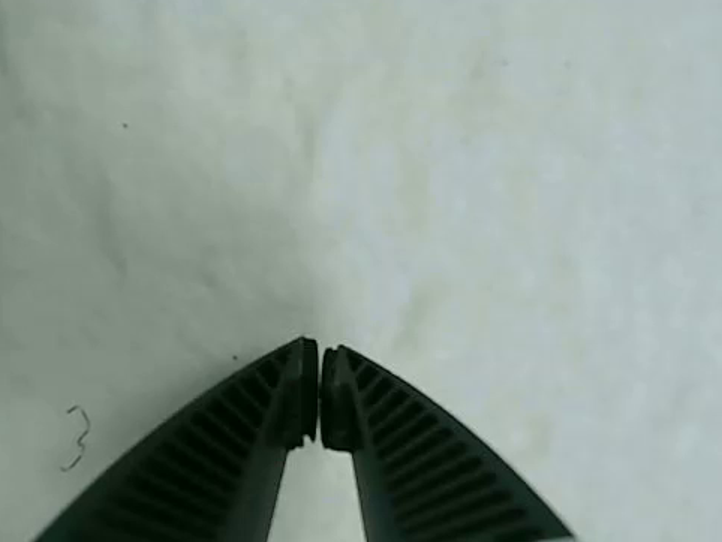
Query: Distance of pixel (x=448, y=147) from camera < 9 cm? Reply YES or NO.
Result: NO.
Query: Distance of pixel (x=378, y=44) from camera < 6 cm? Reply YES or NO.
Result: NO.
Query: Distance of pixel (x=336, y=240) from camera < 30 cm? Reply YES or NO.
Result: YES.
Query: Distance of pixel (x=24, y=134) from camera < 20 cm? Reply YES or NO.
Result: YES.
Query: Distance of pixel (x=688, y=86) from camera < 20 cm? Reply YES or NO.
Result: YES.
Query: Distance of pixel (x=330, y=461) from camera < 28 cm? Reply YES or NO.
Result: YES.
